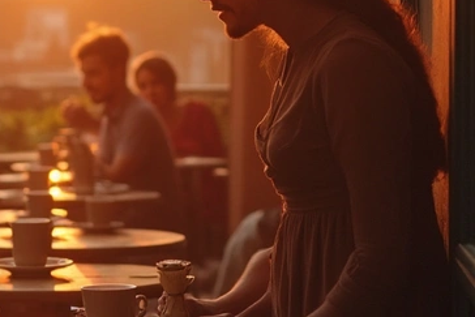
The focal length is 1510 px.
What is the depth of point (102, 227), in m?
6.199
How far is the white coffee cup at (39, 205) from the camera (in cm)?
597.7
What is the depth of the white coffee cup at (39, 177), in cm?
728.1
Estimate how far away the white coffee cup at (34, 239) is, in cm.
455.5
